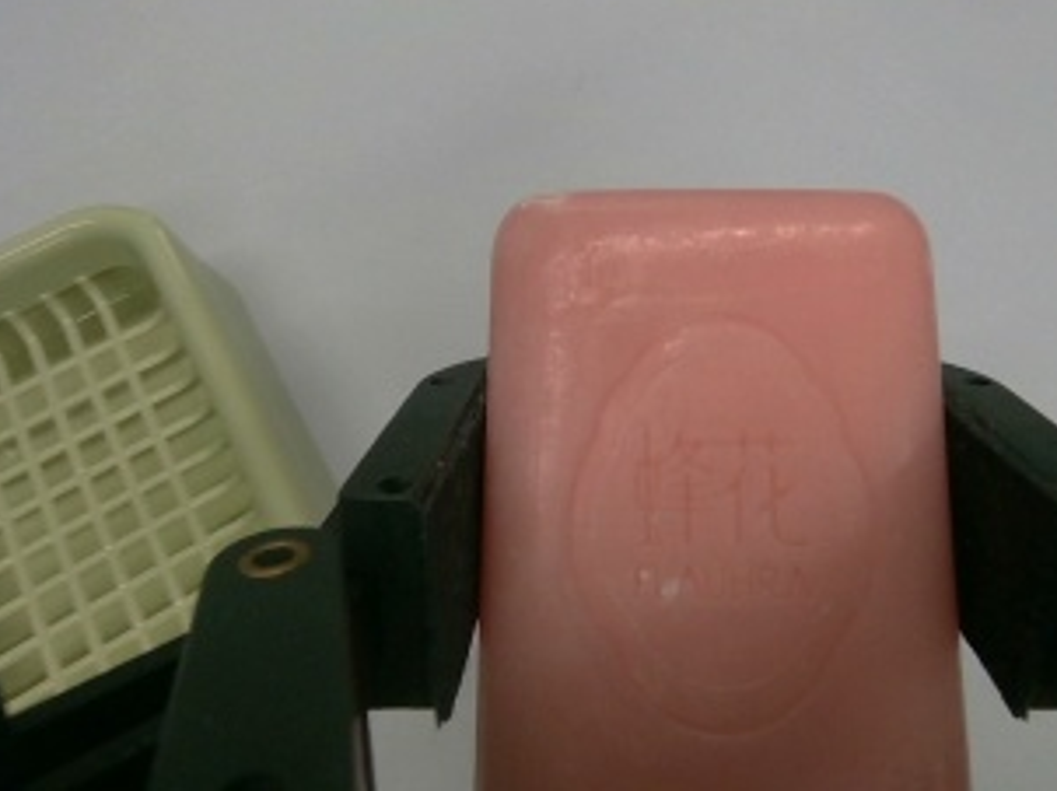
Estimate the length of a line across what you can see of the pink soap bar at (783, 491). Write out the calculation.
Physical size: about 4.9 cm
Edge pixels: (488, 491), (946, 491)
Size in the image = 946 - 488 = 458 px
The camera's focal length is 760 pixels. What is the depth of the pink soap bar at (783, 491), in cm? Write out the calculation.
Distance from the camera = focal length * physical size / size in the image = 760 * 4.9 / 458 = 8.1 cm
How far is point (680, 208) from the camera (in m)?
0.084
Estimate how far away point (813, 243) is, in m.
0.083
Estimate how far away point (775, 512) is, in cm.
7.8
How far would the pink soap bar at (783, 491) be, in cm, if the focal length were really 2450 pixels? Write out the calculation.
Distance from the camera = focal length * physical size / size in the image = 2450 * 4.9 / 458 = 26.2 cm
